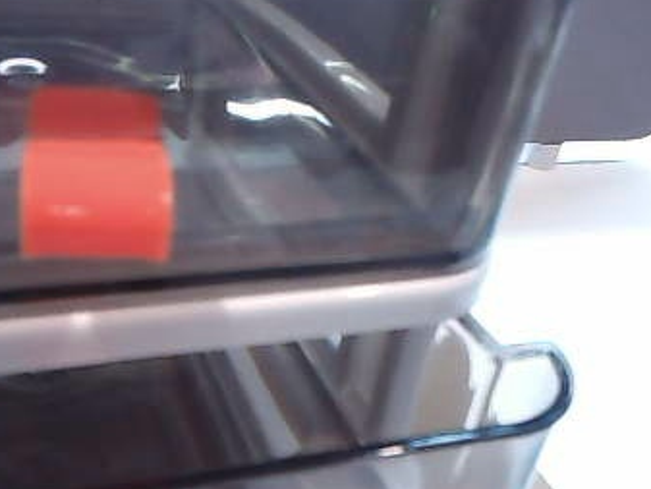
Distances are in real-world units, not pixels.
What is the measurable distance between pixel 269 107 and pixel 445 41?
0.085 feet

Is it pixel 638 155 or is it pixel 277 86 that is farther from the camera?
pixel 638 155

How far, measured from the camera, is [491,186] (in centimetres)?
14.2

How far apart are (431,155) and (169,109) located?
4.1cm

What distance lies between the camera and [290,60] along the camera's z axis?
123 mm

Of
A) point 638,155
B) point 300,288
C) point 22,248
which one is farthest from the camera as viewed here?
point 638,155

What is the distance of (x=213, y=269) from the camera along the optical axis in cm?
12.5

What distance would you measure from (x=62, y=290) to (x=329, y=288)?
0.131 ft

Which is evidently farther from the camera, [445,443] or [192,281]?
[445,443]

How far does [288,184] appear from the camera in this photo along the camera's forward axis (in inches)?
5.11

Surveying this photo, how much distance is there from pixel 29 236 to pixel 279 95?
40 mm

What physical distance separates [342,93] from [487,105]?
0.023 m

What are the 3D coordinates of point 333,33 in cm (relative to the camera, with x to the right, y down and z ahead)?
(0.1, -2.8, 12.2)

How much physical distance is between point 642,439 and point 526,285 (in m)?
0.145

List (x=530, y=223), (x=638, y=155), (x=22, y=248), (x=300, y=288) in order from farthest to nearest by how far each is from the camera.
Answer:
(x=638, y=155), (x=530, y=223), (x=300, y=288), (x=22, y=248)

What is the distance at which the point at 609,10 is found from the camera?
0.624 meters

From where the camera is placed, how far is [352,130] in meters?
0.131

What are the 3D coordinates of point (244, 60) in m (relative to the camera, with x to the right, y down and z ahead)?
(-0.011, -0.025, 0.121)

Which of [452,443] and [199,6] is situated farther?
[452,443]

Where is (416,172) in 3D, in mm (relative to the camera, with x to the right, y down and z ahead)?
(14, -11, 137)

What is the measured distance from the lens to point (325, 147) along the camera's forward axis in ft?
0.429

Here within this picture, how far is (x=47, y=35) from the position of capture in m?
0.109

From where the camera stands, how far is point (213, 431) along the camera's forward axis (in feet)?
0.502
